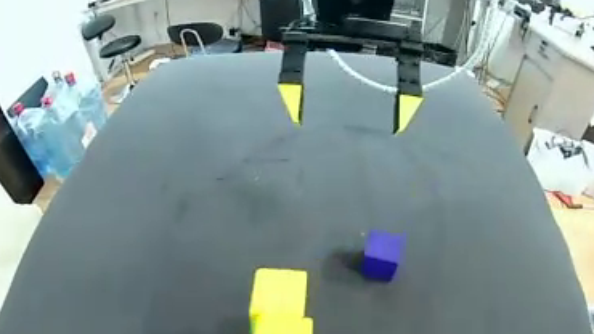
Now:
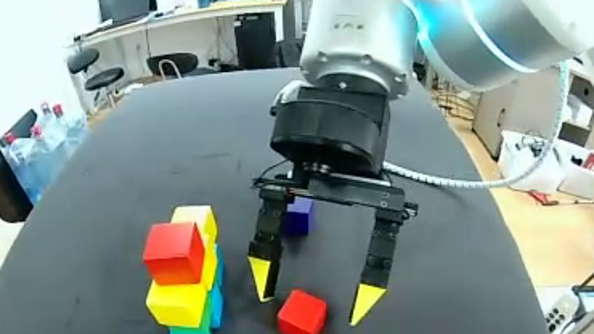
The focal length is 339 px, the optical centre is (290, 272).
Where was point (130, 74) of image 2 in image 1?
[147, 42]
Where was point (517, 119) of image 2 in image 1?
[549, 118]
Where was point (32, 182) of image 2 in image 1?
[42, 154]
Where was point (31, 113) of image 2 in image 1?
[41, 81]
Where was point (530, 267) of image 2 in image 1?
hidden
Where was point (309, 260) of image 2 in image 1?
[394, 312]
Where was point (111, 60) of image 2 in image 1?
[127, 26]
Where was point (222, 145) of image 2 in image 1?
[277, 146]
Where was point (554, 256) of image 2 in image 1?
[576, 262]
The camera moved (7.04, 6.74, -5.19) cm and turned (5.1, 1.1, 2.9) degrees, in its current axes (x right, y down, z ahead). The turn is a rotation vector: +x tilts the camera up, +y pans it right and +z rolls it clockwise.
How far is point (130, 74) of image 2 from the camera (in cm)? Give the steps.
In image 1: (147, 42)
Lens distortion: too large to triangulate
Depth by eye ~ 273.7 cm
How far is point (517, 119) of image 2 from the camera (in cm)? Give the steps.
In image 1: (549, 118)
Lens distortion: too large to triangulate
Depth by eye ~ 147.0 cm
